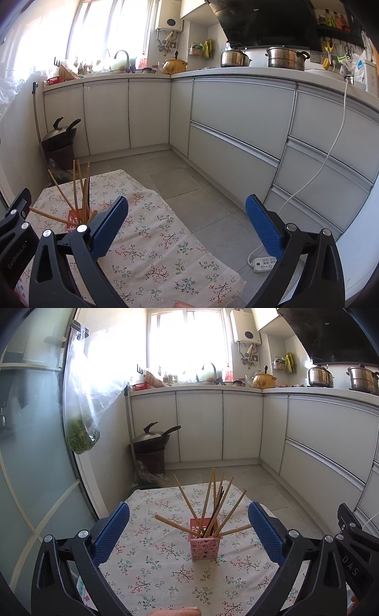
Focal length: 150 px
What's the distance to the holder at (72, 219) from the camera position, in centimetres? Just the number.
26.2
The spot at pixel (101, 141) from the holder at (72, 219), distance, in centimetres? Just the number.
103.9
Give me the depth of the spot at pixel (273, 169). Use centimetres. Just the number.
55.1
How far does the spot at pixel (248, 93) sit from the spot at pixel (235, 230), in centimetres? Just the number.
69.0
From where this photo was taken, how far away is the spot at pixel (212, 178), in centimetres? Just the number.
97.8
